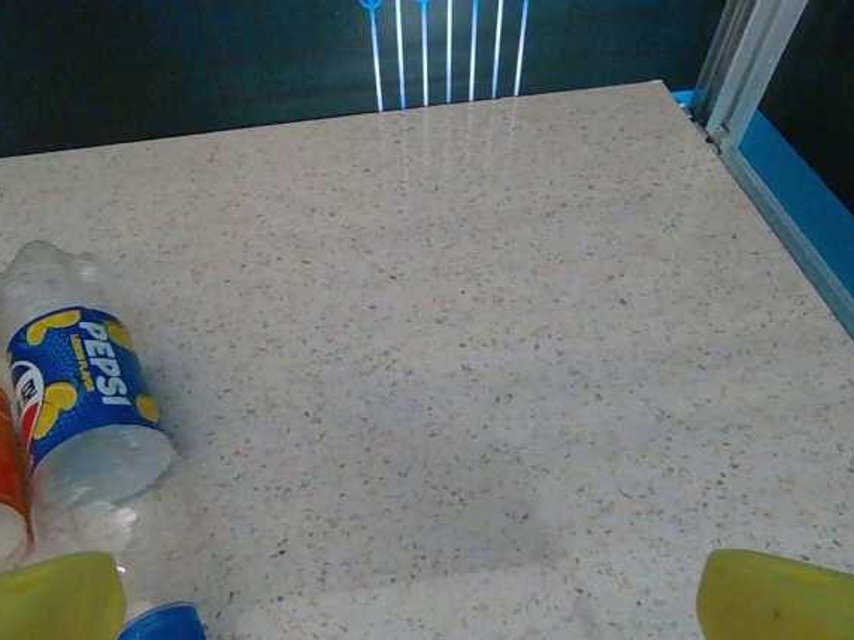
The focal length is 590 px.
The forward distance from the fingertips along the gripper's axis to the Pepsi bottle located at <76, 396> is 14.7 cm.
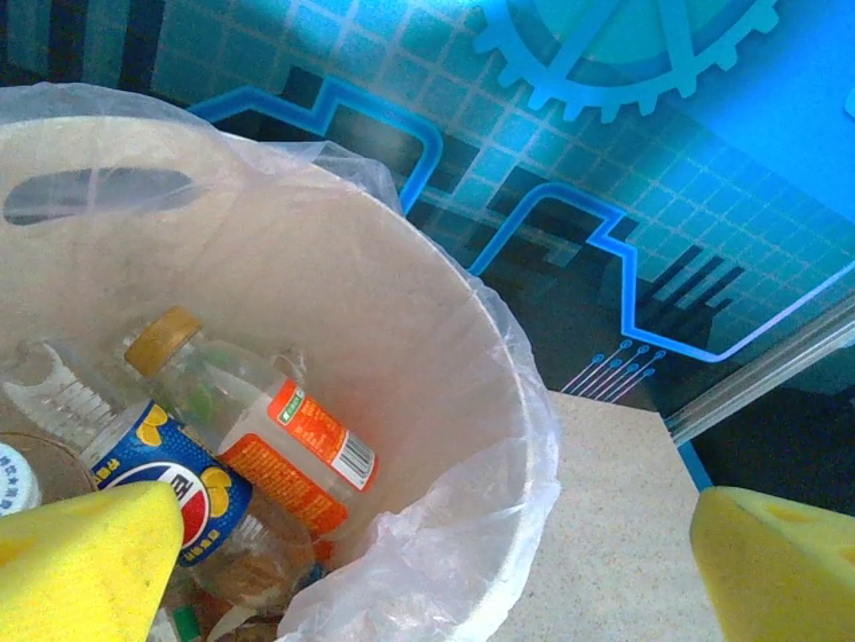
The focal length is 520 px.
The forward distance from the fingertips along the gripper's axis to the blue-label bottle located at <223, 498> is 13.6 cm.
